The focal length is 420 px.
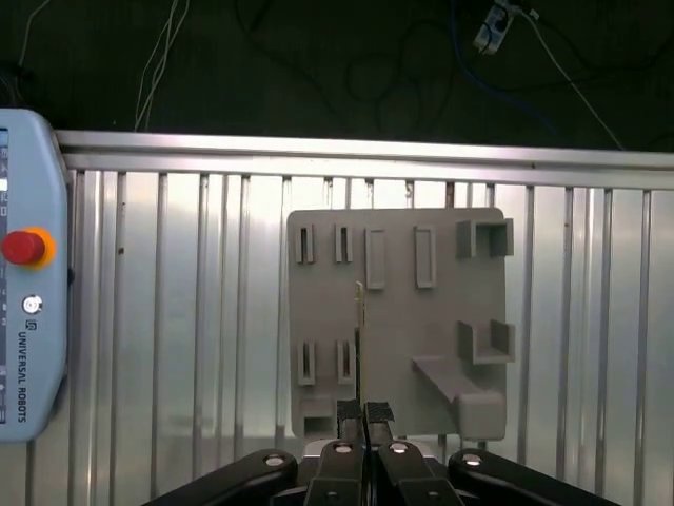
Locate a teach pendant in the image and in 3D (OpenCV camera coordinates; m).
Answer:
(32,285), at (-0.267, 0.023, 0.363)

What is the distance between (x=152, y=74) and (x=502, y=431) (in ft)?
4.428

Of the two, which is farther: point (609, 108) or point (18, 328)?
point (609, 108)

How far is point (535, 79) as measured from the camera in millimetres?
1259

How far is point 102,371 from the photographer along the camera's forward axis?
0.400m

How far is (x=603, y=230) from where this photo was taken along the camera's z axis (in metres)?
0.412

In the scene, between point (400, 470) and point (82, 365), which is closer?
point (400, 470)

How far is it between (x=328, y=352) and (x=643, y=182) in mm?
356

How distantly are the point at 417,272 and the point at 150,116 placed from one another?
1141 millimetres

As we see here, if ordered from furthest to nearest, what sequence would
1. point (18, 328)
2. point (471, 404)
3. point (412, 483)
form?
point (18, 328)
point (471, 404)
point (412, 483)

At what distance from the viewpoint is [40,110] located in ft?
4.040

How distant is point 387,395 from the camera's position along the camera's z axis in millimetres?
398

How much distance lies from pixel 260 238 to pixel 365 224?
102 millimetres

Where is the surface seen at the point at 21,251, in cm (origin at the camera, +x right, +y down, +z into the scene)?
(-26.3, -0.7, 34.5)

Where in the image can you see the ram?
[360, 332]

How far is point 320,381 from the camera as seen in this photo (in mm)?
396

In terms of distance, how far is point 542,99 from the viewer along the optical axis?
1259 millimetres

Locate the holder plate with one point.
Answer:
(401, 315)

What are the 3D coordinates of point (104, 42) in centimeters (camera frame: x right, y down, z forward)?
(-69.3, -65.1, 124.1)

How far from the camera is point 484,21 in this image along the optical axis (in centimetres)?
124.6
